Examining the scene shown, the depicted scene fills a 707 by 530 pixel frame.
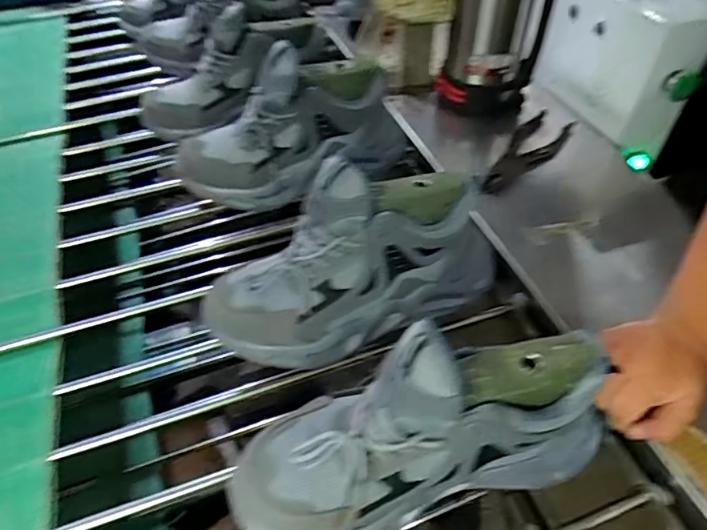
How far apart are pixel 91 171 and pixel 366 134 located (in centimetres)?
39.9

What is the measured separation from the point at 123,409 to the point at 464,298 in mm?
633

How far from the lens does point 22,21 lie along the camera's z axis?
3.553 feet

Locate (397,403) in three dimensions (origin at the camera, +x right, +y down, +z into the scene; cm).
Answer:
(2.8, 9.0, 32.6)

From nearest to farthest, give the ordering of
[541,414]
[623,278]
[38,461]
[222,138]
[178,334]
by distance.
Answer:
[541,414]
[38,461]
[623,278]
[222,138]
[178,334]

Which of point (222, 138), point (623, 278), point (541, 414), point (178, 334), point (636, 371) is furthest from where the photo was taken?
point (178, 334)

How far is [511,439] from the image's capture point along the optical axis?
0.348m

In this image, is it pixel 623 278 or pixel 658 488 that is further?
pixel 623 278

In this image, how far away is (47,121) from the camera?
81.8 cm

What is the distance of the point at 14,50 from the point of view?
40.76 inches

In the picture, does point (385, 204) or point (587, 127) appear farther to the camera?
point (587, 127)

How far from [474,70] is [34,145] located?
667 mm

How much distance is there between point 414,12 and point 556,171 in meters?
0.283

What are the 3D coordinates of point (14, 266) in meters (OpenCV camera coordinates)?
(-0.407, 0.001, 0.601)

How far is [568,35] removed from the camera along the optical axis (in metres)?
0.788

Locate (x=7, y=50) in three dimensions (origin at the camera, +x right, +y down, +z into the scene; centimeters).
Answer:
(-71.3, -44.4, 103.2)

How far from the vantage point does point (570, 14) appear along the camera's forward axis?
753 millimetres

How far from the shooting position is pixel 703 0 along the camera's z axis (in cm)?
67.9

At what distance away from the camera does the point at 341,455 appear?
35.4 centimetres

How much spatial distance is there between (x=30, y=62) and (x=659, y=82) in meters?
1.116

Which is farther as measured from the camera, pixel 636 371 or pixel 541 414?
pixel 636 371

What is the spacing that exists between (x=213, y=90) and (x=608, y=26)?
560 mm

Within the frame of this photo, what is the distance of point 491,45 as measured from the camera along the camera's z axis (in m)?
0.805
